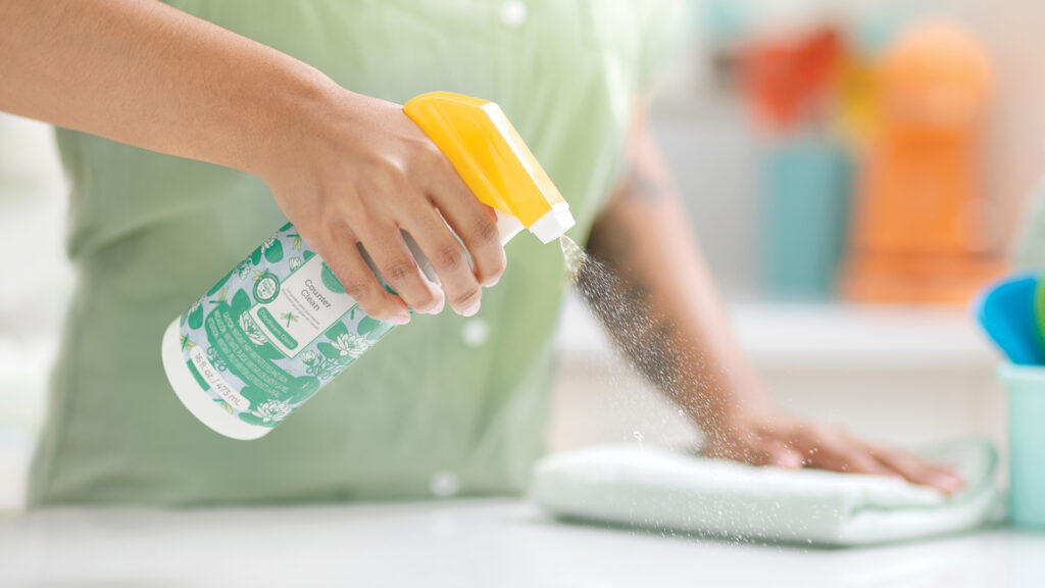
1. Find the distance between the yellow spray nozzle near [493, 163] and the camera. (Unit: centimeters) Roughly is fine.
77
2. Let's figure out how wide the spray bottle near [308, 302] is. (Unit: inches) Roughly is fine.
3
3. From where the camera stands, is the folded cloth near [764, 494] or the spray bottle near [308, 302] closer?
spray bottle
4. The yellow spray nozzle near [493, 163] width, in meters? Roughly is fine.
0.03
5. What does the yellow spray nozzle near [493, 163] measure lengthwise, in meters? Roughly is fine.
0.09
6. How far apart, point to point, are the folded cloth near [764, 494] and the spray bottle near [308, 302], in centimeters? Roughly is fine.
29
